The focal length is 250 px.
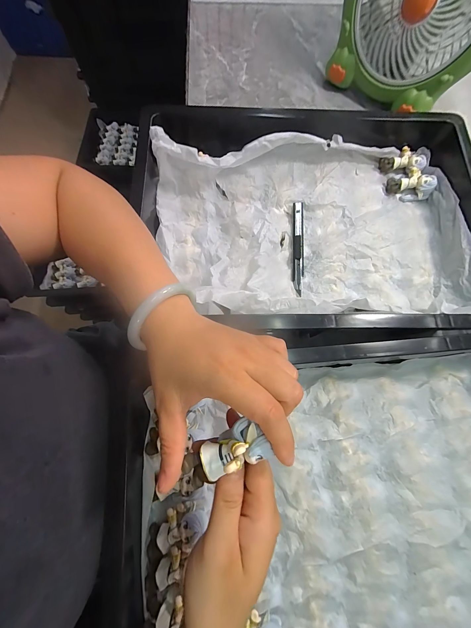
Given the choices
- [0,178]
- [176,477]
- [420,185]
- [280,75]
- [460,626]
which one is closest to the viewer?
[176,477]

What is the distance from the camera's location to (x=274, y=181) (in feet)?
1.221

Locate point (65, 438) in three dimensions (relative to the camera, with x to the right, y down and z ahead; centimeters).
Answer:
(-12.4, 9.0, 18.1)

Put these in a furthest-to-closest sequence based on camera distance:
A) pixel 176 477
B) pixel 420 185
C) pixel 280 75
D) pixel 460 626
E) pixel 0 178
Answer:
1. pixel 280 75
2. pixel 420 185
3. pixel 460 626
4. pixel 0 178
5. pixel 176 477

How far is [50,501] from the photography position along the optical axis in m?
0.167

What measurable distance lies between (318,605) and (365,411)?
0.195 m

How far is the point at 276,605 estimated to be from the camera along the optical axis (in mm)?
241

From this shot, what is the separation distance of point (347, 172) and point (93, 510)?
1.650 feet

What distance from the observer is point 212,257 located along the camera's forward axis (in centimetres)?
33.5

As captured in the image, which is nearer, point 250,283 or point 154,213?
point 250,283

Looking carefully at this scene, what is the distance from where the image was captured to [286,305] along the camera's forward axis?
294mm

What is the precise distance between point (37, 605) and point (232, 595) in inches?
4.94

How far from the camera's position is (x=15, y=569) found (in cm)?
14.8

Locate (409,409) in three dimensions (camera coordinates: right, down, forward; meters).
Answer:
(0.208, 0.114, 0.297)

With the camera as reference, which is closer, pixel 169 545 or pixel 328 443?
pixel 169 545

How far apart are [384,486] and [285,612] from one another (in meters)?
0.157

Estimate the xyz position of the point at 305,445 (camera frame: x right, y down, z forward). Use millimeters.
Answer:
(80, 151, 284)

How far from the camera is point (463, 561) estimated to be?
25.4cm

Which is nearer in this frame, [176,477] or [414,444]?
[176,477]

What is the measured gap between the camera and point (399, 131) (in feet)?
1.245

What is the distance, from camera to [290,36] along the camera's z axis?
0.499 metres

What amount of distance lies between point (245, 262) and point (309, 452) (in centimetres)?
24.1

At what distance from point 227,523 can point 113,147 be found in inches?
50.13
